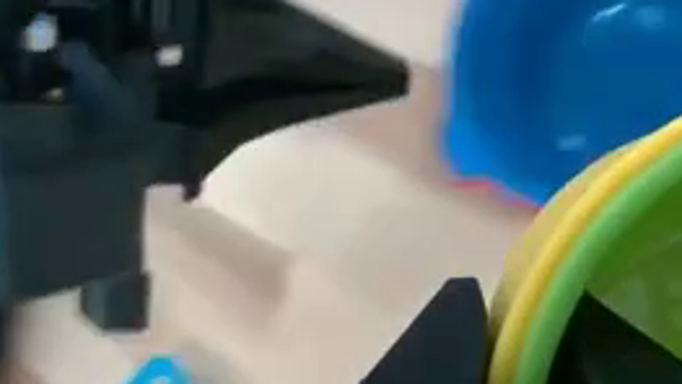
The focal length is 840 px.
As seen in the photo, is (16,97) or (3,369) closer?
(16,97)

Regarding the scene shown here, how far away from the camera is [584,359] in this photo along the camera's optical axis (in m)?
0.08

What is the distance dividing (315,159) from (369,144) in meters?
0.03

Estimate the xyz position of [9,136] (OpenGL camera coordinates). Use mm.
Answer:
(-69, 12, -183)

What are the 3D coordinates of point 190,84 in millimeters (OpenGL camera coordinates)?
(-41, 30, -239)

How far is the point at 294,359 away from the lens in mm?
338

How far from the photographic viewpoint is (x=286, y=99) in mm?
261

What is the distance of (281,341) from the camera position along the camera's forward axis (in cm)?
34.4

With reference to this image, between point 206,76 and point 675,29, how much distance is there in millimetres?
133

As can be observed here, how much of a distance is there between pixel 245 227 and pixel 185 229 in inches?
1.69

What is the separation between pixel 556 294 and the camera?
0.08m

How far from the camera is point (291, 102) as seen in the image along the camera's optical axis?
26.2 cm

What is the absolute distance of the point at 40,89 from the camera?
0.19 m

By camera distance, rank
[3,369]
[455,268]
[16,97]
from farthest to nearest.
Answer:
[3,369] → [455,268] → [16,97]

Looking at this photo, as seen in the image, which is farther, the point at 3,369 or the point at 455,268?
the point at 3,369

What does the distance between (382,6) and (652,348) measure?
0.864 ft

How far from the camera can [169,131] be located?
238 millimetres

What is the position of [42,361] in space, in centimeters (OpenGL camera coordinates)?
(-15.9, -9.1, -47.2)

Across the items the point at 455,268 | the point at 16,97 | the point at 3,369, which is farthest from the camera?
the point at 3,369

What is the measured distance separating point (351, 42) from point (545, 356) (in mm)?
196

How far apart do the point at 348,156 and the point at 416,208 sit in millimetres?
41

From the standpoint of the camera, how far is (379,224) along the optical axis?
314mm
